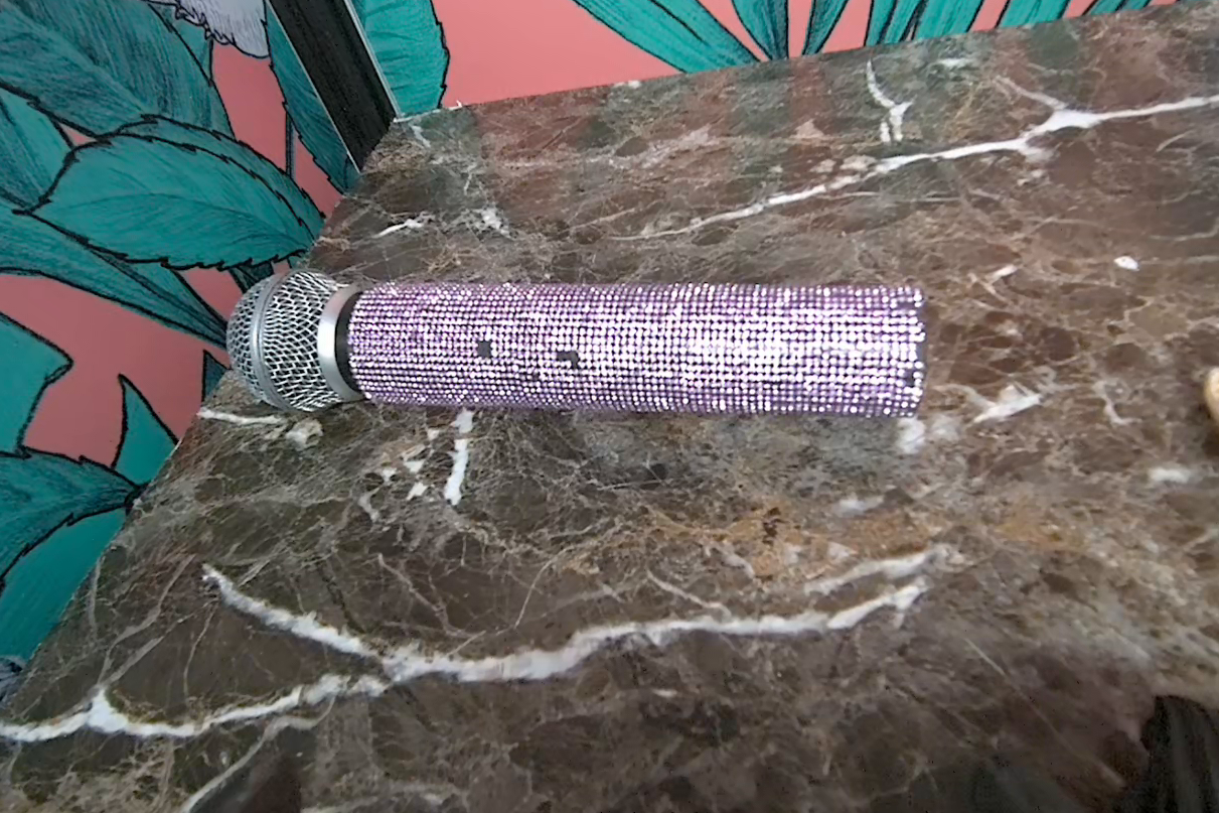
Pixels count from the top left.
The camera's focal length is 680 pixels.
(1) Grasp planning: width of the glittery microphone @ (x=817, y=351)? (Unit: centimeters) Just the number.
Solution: 3.7
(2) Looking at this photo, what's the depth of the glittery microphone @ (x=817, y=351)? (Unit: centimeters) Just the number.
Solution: 18.9
